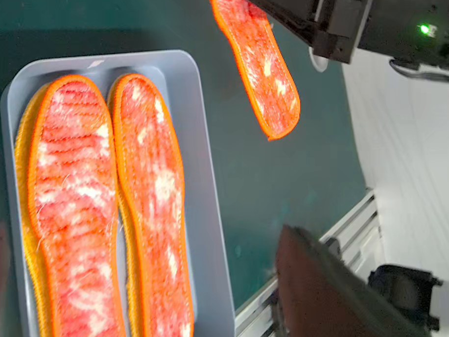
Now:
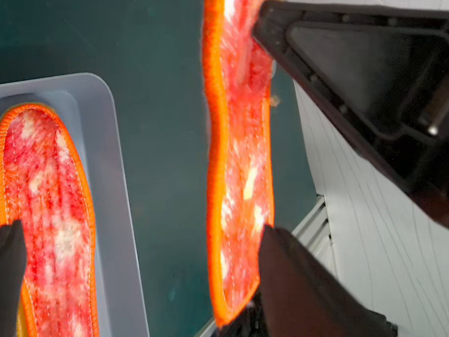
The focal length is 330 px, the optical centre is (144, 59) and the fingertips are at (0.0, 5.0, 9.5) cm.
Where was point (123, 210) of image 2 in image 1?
[208, 174]
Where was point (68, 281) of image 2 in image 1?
[165, 219]
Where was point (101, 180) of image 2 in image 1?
[186, 142]
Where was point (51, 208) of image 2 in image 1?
[152, 158]
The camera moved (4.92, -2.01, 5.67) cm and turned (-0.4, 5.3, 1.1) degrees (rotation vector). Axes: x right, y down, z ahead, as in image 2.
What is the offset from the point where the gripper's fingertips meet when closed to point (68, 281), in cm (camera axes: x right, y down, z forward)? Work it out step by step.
Match in image 1: (165, 219)
Lens distortion: small
Without the rotation = (165, 219) rotated by (0.4, -5.3, -1.1) degrees = (137, 216)
Shift in x = 137 - 68 = 69 px
Pixels from centre = 137 - 144 = -7 px
Depth = (focal length · move right - pixels from centre · move ahead) / shift = (330 · 4.92 - (-7) · 5.67) / 69 = (1623.6 - (-39.69)) / 69 = 1663.29 / 69 = 24.1 cm
Right of the camera ≈ -5.5 cm
Down from the camera ≈ 15.2 cm
From the fingertips = (right, down, depth) - fingertips = (-5.5, 15.2, 24.1) - (0.0, 5.0, 9.5) = (-5.5, 10.2, 14.6) cm
Between the fingers? no
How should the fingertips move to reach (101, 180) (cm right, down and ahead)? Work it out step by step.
Match in image 1: (186, 142)
Lens distortion: small
Without the rotation = (186, 142) rotated by (0.4, -5.3, -1.1) degrees = (157, 138)
Shift in x = 157 - 101 = 56 px
Pixels from centre = 157 - 144 = 13 px
Depth = (focal length · move right - pixels from centre · move ahead) / shift = (330 · 4.92 - 13 · 5.67) / 56 = (1623.6 - 73.71) / 56 = 1549.89 / 56 = 27.7 cm
Right of the camera ≈ -3.6 cm
Down from the camera ≈ 9.5 cm
From the fingertips = (right, down, depth) - fingertips = (-3.6, 9.5, 27.7) - (0.0, 5.0, 9.5) = (-3.6, 4.5, 18.2) cm
Between the fingers? no
